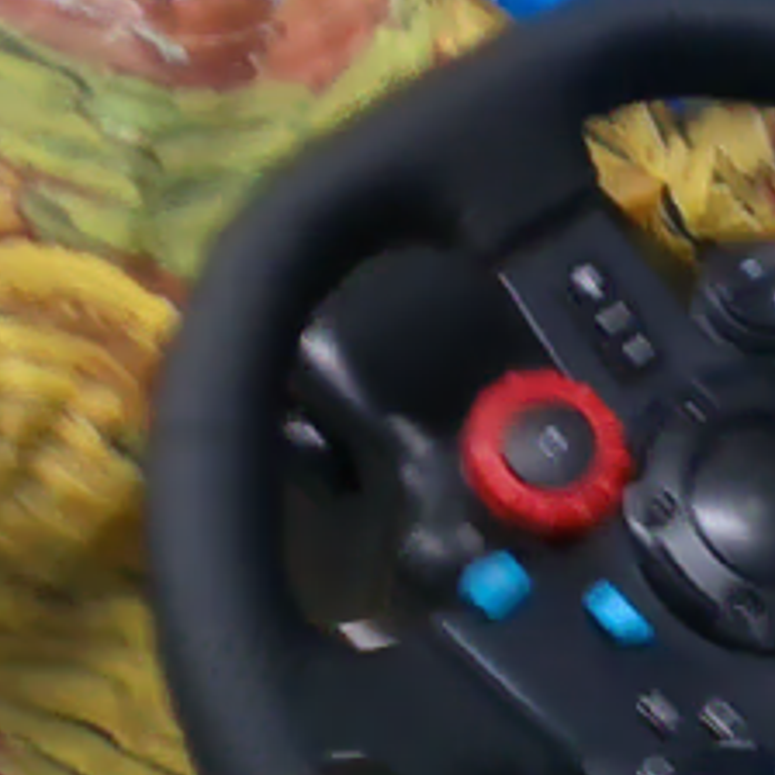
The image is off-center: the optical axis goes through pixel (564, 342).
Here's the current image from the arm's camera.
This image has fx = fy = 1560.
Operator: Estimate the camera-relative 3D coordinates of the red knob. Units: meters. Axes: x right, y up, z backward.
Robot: (-0.005, -0.020, -0.348)
